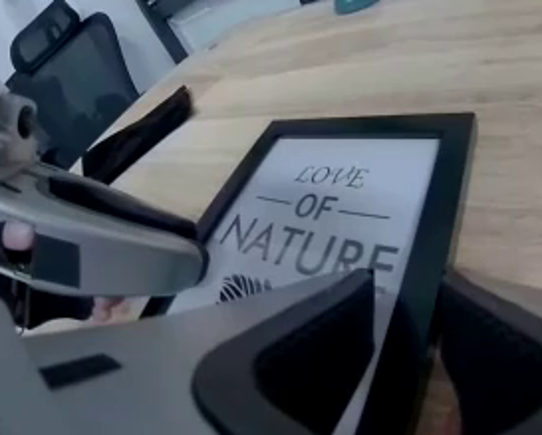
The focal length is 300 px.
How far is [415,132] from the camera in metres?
0.144

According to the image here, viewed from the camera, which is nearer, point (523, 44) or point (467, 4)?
point (523, 44)

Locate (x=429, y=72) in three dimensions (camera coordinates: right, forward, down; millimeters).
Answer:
(110, 178, -104)

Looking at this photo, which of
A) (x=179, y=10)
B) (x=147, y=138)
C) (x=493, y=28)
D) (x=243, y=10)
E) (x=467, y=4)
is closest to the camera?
(x=493, y=28)

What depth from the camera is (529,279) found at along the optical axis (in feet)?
0.277

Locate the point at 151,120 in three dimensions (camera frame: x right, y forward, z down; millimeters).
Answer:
(-171, 427, -124)

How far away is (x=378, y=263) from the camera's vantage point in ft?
0.400

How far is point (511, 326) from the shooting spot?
64 mm

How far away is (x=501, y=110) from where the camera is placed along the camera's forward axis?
0.407ft

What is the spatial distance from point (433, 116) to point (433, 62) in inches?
3.22

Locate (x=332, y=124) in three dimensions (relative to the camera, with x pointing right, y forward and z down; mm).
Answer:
(38, 191, -61)

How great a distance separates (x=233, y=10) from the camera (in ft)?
3.466

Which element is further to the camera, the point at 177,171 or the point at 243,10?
the point at 243,10

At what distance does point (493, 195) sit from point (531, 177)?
20 mm

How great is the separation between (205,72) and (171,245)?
1.435 feet

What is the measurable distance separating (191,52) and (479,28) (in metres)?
1.545

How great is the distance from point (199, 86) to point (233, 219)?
33.8 centimetres

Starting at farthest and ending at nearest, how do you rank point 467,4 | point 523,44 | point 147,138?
1. point 147,138
2. point 467,4
3. point 523,44

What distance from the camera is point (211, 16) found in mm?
1154

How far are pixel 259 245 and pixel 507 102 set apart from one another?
0.163m

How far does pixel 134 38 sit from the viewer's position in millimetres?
1316

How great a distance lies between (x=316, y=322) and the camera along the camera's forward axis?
82 mm

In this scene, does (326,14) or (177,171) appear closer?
(177,171)
